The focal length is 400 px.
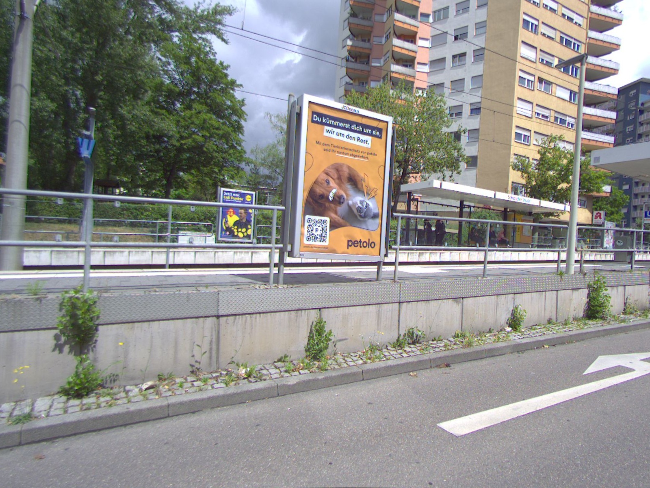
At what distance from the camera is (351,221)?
16.7ft

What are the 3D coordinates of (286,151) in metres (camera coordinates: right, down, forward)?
(-0.45, -1.06, 4.78)

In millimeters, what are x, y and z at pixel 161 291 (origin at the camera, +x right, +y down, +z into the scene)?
(-1597, 452, 4045)

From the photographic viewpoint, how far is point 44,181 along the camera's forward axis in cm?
2518

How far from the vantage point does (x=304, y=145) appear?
15.7ft

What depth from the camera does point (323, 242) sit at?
16.2 feet

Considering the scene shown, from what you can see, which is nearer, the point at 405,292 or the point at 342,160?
the point at 342,160

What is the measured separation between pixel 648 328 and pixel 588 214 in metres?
54.1

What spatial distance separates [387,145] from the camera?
5.27 meters

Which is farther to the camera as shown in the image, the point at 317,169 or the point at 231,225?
the point at 231,225

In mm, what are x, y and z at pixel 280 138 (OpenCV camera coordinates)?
(-515, -1188, 4746)

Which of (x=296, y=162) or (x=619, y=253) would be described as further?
(x=619, y=253)

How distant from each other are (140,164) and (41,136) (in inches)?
205

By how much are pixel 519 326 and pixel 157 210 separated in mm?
20936

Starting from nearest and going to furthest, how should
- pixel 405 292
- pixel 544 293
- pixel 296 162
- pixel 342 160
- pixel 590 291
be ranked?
pixel 296 162
pixel 342 160
pixel 405 292
pixel 544 293
pixel 590 291

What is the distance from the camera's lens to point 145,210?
27.0 meters

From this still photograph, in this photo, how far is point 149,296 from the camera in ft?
13.1

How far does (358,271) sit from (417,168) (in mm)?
33170

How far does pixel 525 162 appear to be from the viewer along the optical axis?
35.6 meters

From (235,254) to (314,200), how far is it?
8.87m

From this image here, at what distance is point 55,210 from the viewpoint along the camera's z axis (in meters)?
24.6

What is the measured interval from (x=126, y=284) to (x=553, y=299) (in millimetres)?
6870

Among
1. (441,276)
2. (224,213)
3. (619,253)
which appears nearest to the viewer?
(441,276)
